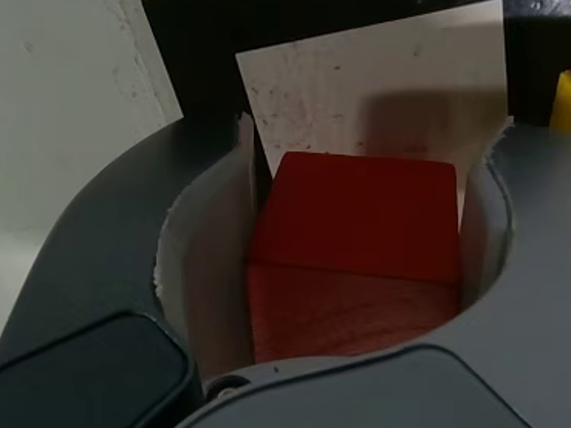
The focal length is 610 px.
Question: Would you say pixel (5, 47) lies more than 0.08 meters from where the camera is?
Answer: Yes.

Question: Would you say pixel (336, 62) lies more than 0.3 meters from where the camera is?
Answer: No.

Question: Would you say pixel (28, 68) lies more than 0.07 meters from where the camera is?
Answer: Yes.

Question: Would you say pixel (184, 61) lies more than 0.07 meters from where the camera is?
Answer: Yes.

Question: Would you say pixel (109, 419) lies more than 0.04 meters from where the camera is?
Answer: Yes.

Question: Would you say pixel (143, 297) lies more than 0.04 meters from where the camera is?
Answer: Yes.

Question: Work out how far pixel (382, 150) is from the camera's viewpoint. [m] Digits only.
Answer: 0.157

